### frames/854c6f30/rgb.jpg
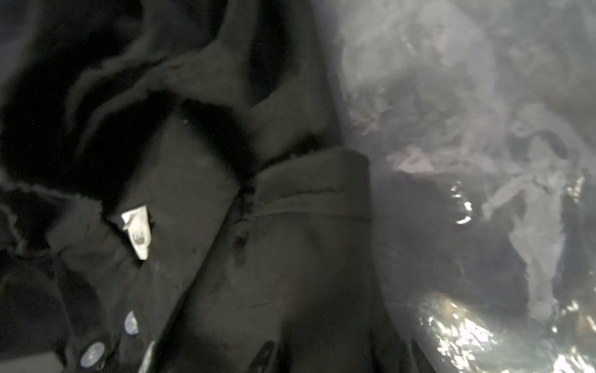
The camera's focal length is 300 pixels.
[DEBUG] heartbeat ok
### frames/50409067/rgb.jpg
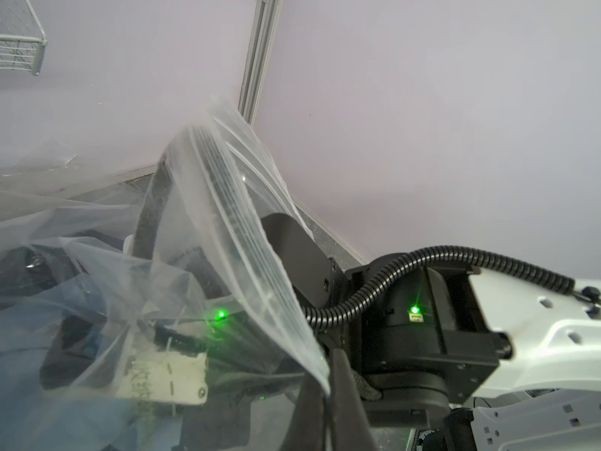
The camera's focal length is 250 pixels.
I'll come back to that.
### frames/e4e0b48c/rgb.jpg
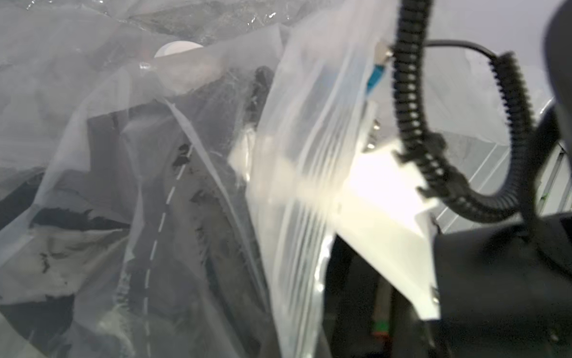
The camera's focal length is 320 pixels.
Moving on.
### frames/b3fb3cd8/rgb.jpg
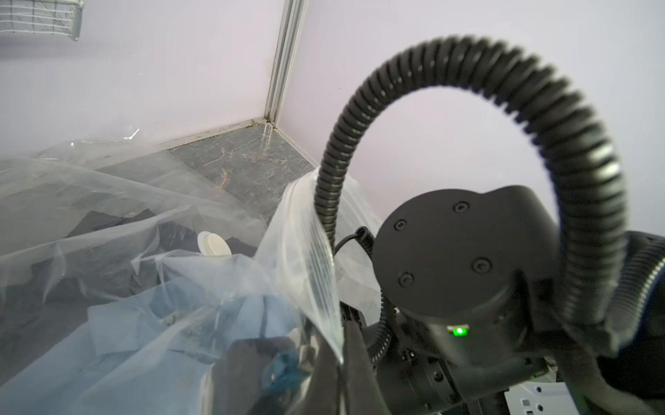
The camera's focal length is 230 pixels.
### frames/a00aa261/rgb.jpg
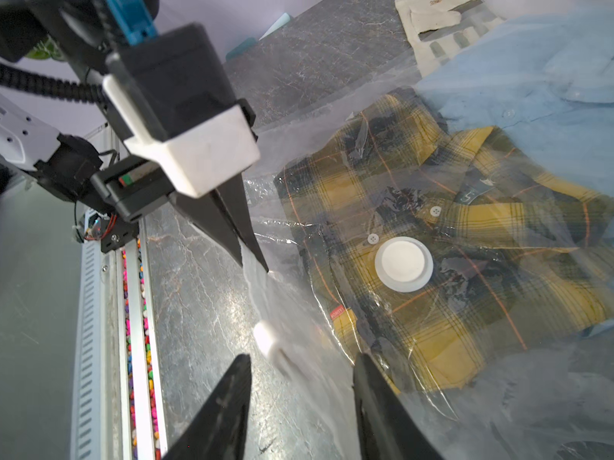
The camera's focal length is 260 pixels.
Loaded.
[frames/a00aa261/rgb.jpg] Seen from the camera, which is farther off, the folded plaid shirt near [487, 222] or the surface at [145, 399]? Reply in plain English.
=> Of the folded plaid shirt near [487, 222] and the surface at [145, 399], the one farther from the camera is the surface at [145, 399].
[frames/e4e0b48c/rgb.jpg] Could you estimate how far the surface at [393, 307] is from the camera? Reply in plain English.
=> The surface at [393, 307] is at a depth of 12.1cm.
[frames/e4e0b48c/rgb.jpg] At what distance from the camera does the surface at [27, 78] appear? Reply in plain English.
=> The range from the camera to the surface at [27, 78] is 23.3cm.
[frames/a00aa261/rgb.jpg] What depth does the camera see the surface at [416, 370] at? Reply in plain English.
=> From where the picture was taken, the surface at [416, 370] is about 23.5cm away.
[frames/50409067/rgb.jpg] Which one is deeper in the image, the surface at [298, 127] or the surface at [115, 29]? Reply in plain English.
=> Comparing the surface at [298, 127] and the surface at [115, 29], the more distant object is the surface at [298, 127].
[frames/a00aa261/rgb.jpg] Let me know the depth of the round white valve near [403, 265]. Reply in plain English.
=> The distance from the camera to the round white valve near [403, 265] is 27.2cm.
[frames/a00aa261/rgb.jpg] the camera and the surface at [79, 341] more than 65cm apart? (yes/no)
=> no
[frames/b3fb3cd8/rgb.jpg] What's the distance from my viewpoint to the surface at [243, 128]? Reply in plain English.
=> The camera sees the surface at [243, 128] at a depth of 66.3cm.
